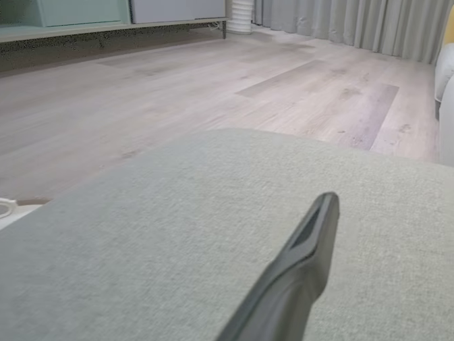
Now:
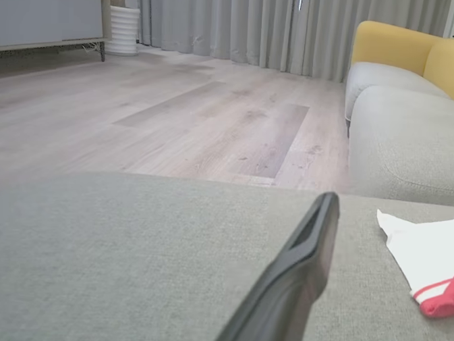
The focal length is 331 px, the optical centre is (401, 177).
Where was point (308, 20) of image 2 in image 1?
[403, 1]
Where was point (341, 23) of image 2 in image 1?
[435, 4]
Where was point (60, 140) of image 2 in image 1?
[195, 105]
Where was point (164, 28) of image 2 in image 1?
[273, 9]
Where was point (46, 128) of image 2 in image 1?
[184, 94]
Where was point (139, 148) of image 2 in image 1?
[256, 116]
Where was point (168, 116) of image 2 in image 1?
[278, 89]
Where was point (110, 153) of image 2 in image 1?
[234, 119]
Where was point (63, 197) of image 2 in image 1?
[232, 146]
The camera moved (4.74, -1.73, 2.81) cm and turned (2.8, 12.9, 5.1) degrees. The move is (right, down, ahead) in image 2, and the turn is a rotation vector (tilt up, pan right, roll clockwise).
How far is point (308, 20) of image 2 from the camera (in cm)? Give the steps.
In image 1: (403, 1)
Lens distortion: small
Without the rotation = (403, 1) rotated by (-2.8, -12.9, -5.1) degrees = (313, 20)
Disparity in x = 313 − 308 = 5 px, too small to triangulate
Depth by eye ≈ 329.4 cm
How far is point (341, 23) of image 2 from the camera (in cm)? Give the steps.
In image 1: (435, 4)
Lens distortion: small
Without the rotation = (435, 4) rotated by (-2.8, -12.9, -5.1) degrees = (346, 24)
Disparity in x = 346 − 341 = 5 px, too small to triangulate
Depth by eye ≈ 335.9 cm
